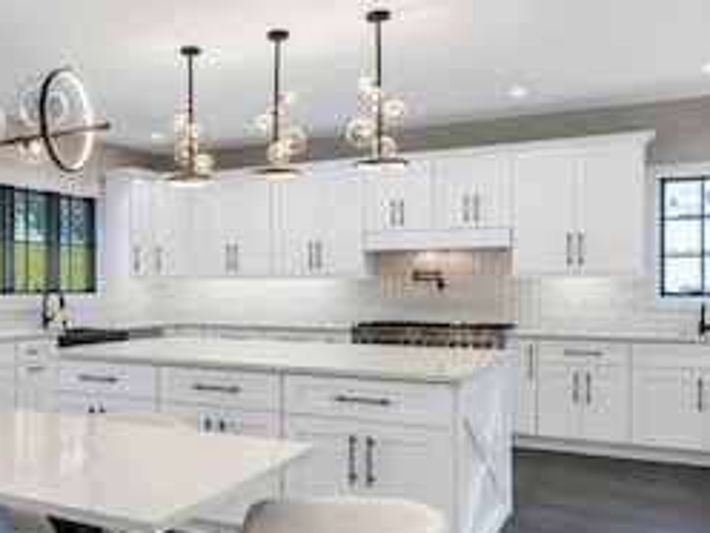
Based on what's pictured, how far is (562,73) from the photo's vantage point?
5.84 m

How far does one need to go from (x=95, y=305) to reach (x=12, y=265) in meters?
1.09

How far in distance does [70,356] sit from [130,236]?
3428mm

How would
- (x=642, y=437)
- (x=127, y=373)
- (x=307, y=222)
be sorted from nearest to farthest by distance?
(x=127, y=373), (x=642, y=437), (x=307, y=222)

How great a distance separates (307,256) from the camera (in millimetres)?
7385

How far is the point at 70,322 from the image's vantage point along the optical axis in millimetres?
6822

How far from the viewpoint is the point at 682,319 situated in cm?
670

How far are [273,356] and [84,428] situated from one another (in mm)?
1517

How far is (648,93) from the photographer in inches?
259

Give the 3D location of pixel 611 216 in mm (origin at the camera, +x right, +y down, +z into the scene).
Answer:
(1755, -353, 6532)

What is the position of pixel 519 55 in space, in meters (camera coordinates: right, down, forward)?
(0.92, -1.28, 5.33)

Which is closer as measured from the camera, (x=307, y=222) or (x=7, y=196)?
(x=7, y=196)

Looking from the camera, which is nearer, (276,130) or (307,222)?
(276,130)

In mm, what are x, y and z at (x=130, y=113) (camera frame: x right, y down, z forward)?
(-1831, -1240, 6233)

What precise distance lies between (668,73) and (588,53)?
0.90 metres

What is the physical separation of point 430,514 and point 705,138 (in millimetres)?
5460

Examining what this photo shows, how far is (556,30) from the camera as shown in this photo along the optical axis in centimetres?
485

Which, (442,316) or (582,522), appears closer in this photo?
(582,522)

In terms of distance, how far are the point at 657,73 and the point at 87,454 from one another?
5022 mm

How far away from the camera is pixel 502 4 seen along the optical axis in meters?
4.32

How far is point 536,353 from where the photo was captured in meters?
6.53

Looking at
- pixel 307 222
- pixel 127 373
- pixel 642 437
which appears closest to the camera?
pixel 127 373

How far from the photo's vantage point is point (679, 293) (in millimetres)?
6759
